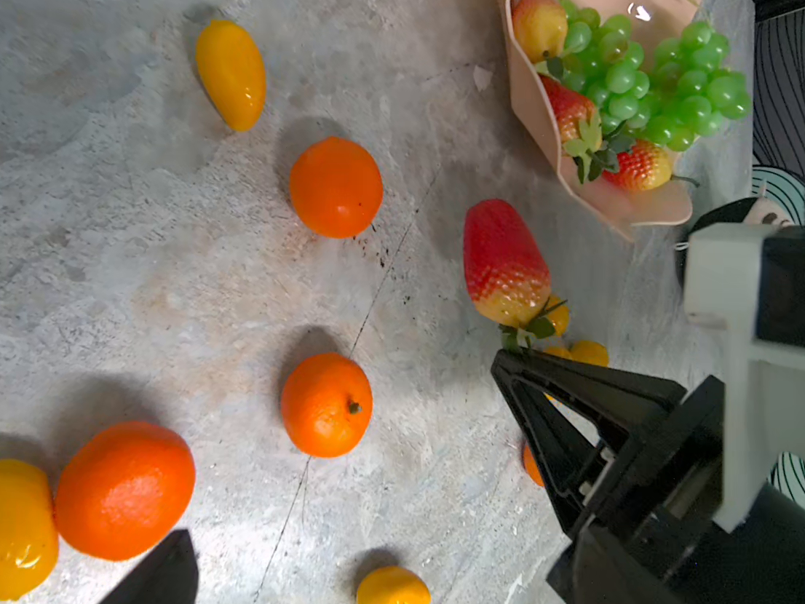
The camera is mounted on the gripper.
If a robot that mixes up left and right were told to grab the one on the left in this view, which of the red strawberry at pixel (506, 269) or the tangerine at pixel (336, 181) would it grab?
the red strawberry

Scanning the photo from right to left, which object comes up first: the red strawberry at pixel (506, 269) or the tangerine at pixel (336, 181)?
the red strawberry

